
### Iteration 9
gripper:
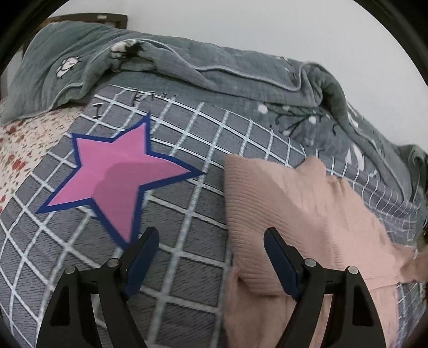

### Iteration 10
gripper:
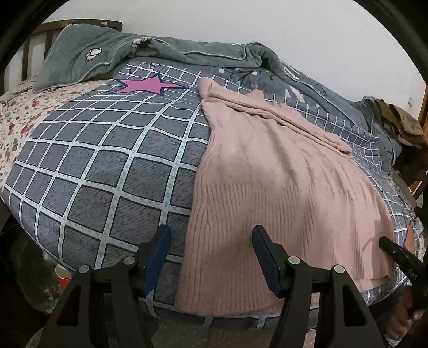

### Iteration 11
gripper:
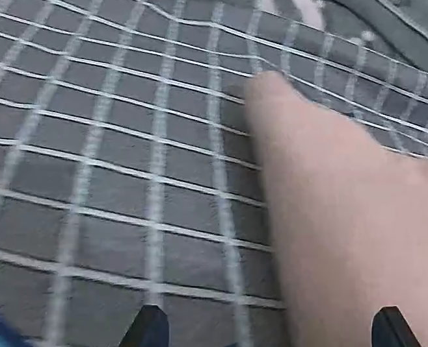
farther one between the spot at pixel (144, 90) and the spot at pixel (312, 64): The spot at pixel (312, 64)
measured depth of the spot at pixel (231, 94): 34 cm
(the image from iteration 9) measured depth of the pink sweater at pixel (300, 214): 16 cm
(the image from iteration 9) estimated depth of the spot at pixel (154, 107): 21 cm
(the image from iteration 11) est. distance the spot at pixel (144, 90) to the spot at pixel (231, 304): 18 cm
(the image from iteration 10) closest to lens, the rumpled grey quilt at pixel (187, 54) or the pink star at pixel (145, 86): The pink star
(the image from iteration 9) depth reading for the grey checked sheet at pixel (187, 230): 14 cm
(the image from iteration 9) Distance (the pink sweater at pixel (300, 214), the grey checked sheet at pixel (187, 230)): 12 cm
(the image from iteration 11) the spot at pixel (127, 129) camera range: 26 cm
